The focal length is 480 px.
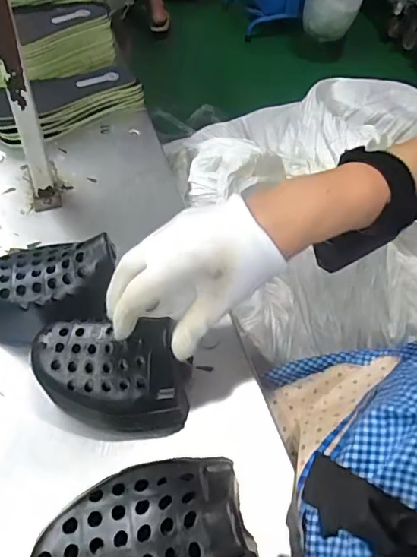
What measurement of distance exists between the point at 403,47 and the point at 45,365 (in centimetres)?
227.2

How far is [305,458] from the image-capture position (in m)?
0.385

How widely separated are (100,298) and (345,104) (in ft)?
2.306

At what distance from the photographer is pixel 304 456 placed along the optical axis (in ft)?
1.270

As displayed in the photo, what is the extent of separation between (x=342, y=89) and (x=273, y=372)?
638 millimetres

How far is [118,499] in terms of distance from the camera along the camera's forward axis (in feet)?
0.988

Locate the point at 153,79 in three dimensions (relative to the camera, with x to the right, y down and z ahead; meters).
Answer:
(-0.240, -0.861, 1.973)

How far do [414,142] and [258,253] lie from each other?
153 mm

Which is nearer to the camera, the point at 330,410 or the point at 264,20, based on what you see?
the point at 330,410

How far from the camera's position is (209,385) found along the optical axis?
0.429m

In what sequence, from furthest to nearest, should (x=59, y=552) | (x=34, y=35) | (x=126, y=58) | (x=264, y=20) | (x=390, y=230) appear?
1. (x=264, y=20)
2. (x=126, y=58)
3. (x=34, y=35)
4. (x=390, y=230)
5. (x=59, y=552)

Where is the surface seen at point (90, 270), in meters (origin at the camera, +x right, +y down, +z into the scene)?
(-0.098, -0.007, 0.387)

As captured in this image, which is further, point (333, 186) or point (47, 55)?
point (47, 55)

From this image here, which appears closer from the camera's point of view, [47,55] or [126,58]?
[47,55]

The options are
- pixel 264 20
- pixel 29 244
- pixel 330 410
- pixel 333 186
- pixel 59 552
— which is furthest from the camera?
pixel 264 20

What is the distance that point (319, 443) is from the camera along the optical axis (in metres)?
0.393

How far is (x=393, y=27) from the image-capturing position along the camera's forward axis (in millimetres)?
2066

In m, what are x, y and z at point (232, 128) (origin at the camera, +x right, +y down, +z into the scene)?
(0.048, -0.298, 0.919)

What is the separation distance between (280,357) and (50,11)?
547mm

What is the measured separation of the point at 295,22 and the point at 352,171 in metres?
2.099

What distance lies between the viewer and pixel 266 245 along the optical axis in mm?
318

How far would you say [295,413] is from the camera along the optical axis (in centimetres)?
46.0

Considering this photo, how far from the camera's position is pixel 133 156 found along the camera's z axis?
1.907 ft
